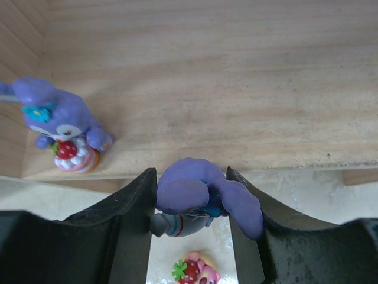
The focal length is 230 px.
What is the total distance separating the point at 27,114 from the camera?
126 millimetres

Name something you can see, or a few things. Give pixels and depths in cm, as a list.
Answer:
- standing bunny (59, 127): 13.4 cm
- blue-purple plastic bunny (200, 195): 10.7 cm

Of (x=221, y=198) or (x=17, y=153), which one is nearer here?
(x=221, y=198)

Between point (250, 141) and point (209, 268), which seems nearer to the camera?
point (250, 141)

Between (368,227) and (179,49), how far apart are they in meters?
0.195

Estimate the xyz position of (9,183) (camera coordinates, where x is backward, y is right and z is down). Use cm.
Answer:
(-39.2, -31.5, 6.5)

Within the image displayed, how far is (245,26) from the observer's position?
203 mm

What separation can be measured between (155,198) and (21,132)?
0.124 metres

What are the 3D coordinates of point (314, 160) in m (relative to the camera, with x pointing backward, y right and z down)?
(-0.170, 0.089, 0.011)

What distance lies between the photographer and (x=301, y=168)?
171 millimetres

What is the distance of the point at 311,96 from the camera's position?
184mm

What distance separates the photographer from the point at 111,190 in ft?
1.169

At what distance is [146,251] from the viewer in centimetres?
11.2

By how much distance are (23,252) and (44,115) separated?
0.109m

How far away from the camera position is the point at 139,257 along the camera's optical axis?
0.321ft

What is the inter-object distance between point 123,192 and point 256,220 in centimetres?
5.7

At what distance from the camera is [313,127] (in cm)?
17.7

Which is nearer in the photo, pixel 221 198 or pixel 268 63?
pixel 221 198
